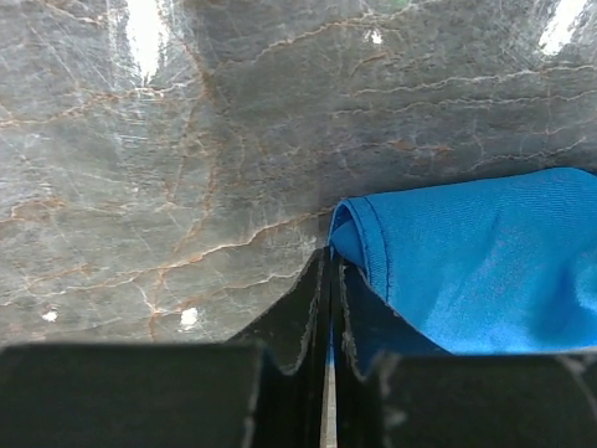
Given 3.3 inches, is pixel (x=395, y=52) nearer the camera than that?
no
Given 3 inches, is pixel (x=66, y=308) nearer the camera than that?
no
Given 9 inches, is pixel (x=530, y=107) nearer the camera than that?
yes
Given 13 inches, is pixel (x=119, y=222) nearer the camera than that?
yes
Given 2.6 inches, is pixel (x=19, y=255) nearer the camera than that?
no
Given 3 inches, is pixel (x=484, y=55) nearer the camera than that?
no
